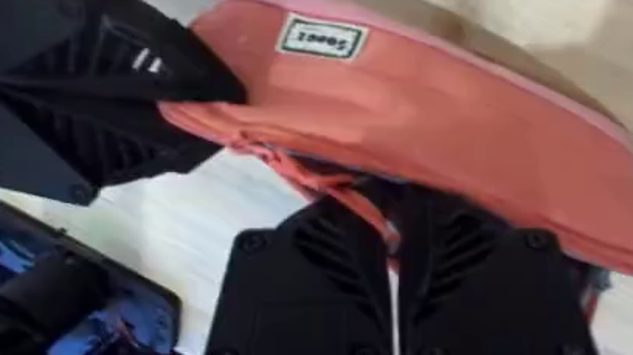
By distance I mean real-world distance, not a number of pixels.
Prompt: How far off is the spot at (152, 81) from the spot at (581, 225)?
Response: Looks like 16.8 cm.

Prompt: Any idea how far the spot at (501, 82) is from the spot at (11, 143)?
Response: Around 19.2 cm, point to point.

Prompt: Depth reading at the spot at (501, 82)?
Response: It's 23.0 cm away.

Prompt: From the camera's point of view, is the spot at (245, 124) or the spot at (98, 321) farther away?
Response: Farther: the spot at (98, 321)

Prompt: Find the distance between the spot at (98, 321) and the spot at (176, 152).
Response: My estimate is 34.7 cm.

Prompt: Looking at this photo, what's the depth of the spot at (581, 225)?
Response: About 20.1 cm from the camera.

Prompt: Depth reading at the spot at (11, 143)?
Response: 22.9 cm or so.

Prompt: How far away does the spot at (152, 81) sit from the point where this was shot?
Response: Roughly 22.0 cm.

